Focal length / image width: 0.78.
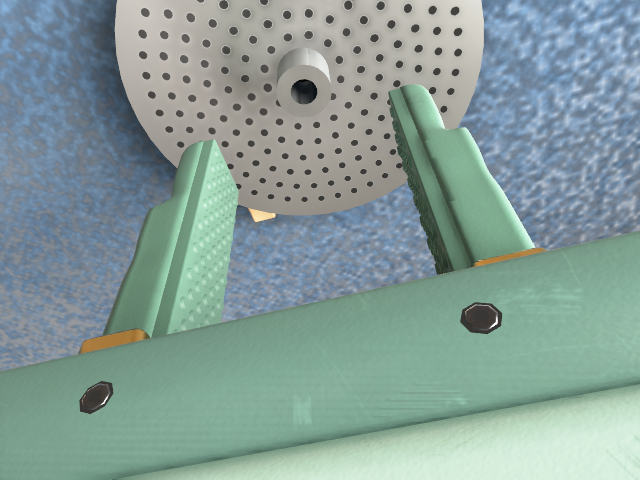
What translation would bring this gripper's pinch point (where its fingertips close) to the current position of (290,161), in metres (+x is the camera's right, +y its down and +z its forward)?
(-0.008, -0.002, 0.048)

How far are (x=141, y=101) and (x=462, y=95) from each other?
0.116 metres

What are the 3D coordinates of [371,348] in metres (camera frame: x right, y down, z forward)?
(0.006, 0.013, 0.061)

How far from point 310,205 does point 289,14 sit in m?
0.077

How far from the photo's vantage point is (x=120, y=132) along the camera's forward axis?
20.2 centimetres

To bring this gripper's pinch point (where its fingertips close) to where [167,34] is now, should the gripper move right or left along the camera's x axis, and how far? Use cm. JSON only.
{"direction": "left", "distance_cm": 4.6}

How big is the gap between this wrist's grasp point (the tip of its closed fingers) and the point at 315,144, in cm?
4.4

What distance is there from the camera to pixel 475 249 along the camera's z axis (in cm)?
8.5

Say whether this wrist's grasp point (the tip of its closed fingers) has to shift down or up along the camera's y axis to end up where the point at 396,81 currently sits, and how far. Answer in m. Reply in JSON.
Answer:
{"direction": "up", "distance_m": 0.028}

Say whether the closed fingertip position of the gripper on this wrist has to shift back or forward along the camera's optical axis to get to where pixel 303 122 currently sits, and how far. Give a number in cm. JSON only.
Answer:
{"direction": "forward", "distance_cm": 3.7}

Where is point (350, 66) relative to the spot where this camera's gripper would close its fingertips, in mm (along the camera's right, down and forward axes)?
(14, -31, 24)

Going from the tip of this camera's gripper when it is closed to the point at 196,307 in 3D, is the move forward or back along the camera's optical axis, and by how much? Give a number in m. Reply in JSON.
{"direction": "back", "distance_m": 0.044}

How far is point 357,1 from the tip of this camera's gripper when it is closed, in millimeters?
51

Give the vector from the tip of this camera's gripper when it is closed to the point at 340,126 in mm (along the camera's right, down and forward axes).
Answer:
(11, -14, 39)

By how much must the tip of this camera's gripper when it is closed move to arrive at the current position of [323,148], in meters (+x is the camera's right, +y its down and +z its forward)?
(0.005, -0.007, 0.045)

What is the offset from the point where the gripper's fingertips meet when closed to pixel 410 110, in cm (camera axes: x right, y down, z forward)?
(2.6, -0.4, -2.3)

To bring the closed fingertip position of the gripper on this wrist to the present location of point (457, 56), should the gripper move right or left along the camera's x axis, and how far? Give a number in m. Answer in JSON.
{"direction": "right", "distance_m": 0.051}

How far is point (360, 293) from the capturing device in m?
0.068

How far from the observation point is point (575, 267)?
2.42 inches

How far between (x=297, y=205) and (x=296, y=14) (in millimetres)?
77
